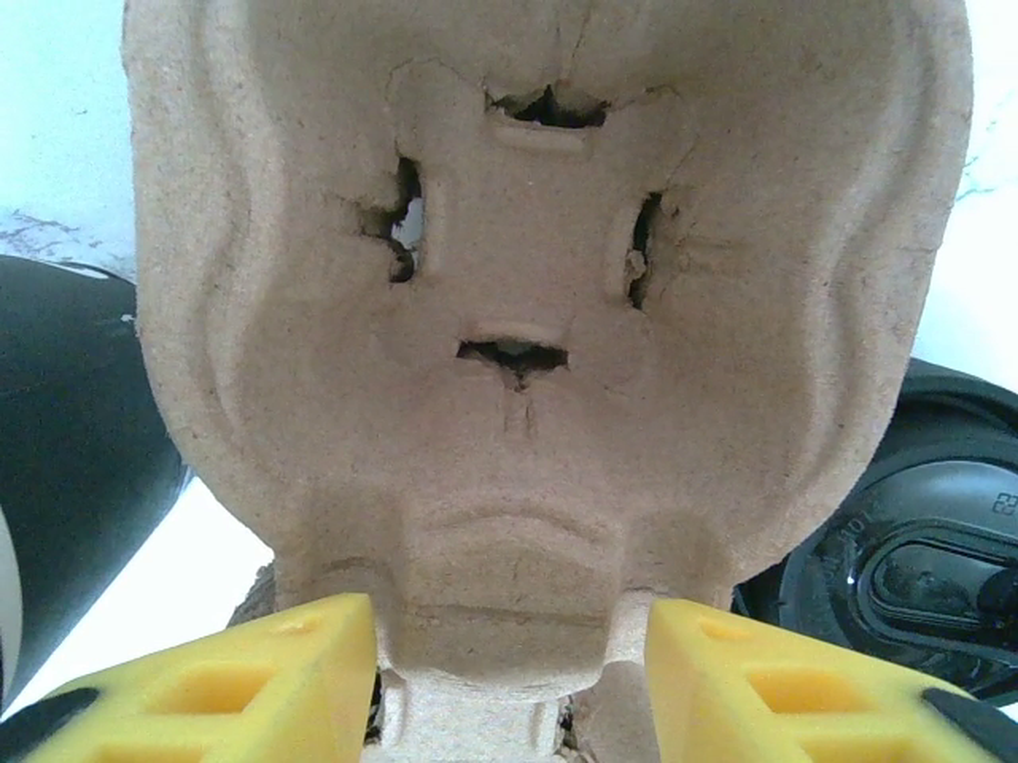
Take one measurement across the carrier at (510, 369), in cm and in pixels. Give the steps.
Real size: about 10.3 cm
Edges: (148, 369), (904, 369)
Size in pixels = 904 - 148 = 756 px
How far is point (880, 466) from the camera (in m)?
0.131
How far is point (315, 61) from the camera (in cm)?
8.6
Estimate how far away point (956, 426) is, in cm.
13.3
